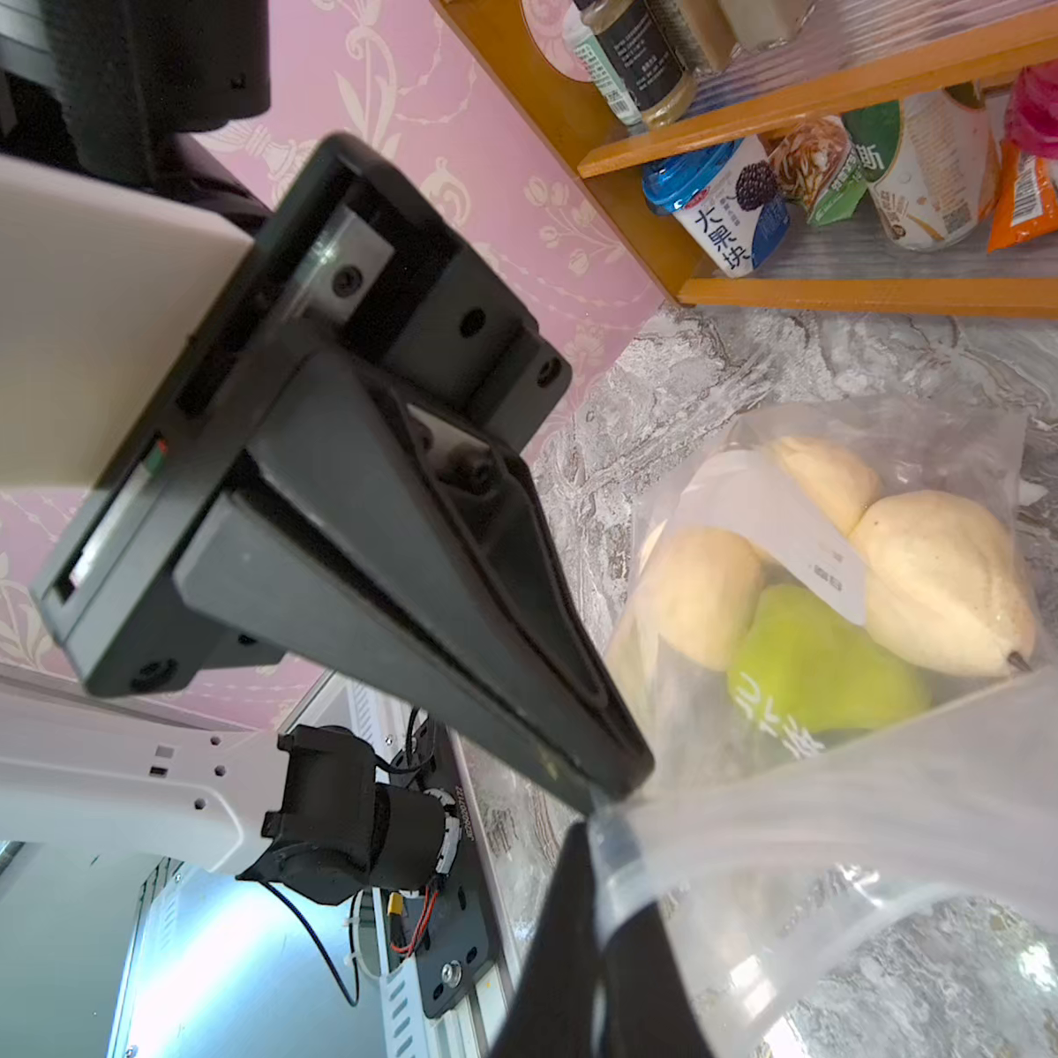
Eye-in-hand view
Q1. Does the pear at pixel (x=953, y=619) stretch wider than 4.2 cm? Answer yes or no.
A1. Yes.

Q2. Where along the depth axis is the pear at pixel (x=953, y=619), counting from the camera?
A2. About 244 mm.

